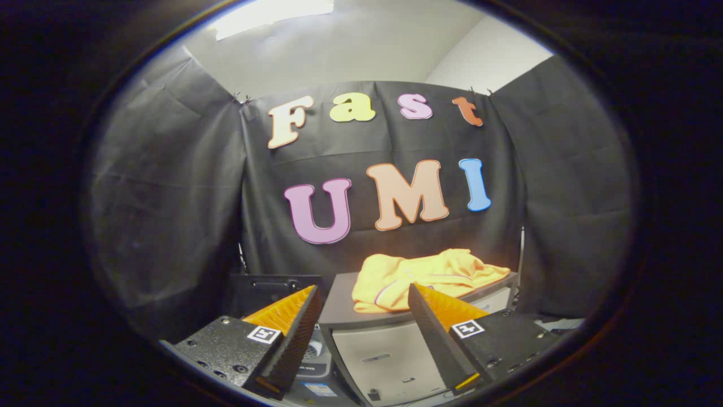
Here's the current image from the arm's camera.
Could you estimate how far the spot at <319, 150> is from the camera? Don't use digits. seventy-six centimetres
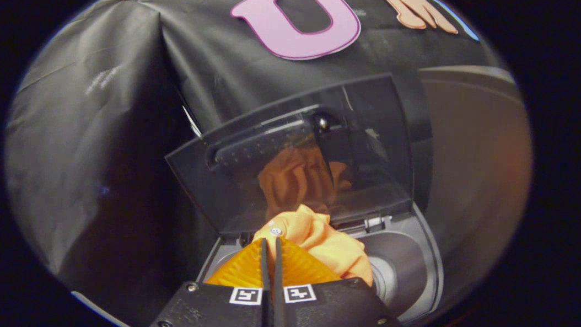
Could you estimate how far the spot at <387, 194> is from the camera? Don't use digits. twenty-two centimetres
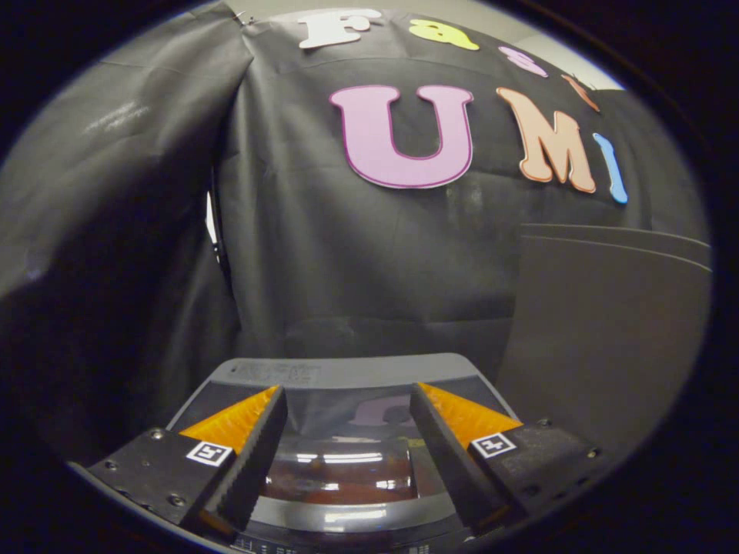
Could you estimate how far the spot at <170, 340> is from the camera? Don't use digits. twenty-seven centimetres
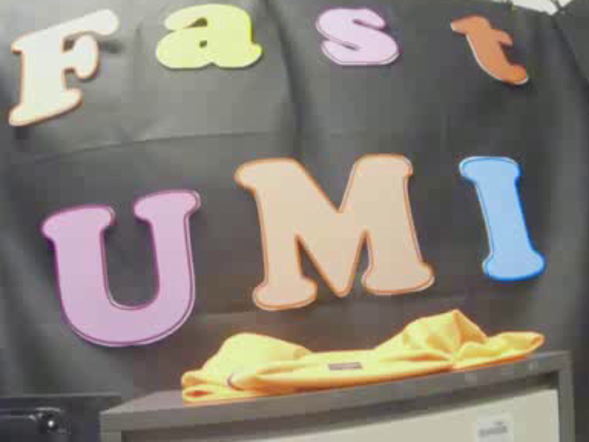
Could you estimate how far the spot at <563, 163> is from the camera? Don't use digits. one hundred eight centimetres
